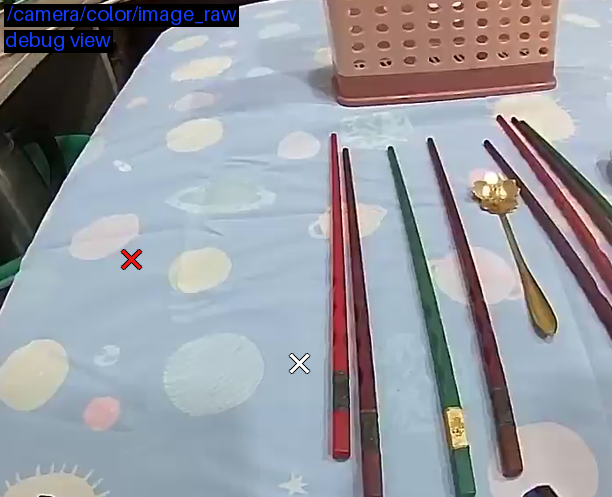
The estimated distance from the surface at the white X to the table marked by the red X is 13.3 cm.
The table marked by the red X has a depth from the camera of 31.4 cm.
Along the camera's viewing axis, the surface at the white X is 24.4 cm out.
